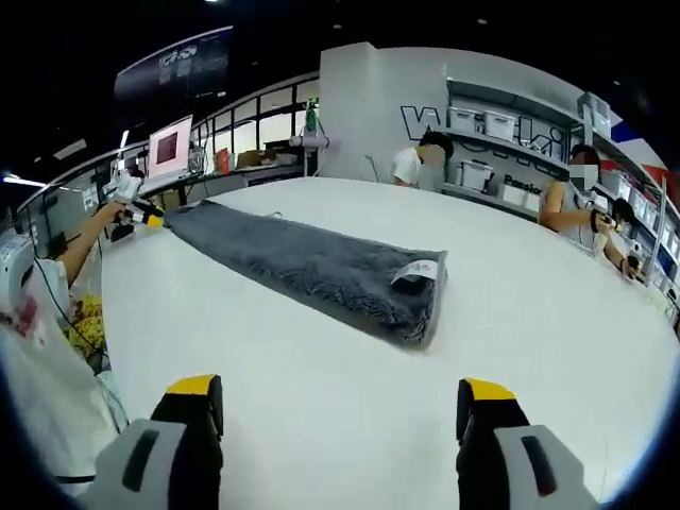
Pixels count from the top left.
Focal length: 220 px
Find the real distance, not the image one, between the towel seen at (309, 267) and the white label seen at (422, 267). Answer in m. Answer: Best guess: 0.120 metres.
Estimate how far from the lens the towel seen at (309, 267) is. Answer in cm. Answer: Somewhere near 24.4 centimetres.
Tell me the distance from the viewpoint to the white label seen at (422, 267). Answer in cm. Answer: Roughly 21.8 centimetres.
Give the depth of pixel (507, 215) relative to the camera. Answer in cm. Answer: About 73.6 centimetres.
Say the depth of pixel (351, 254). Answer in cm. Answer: About 30.2 centimetres.
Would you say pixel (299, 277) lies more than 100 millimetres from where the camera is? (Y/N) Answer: Y
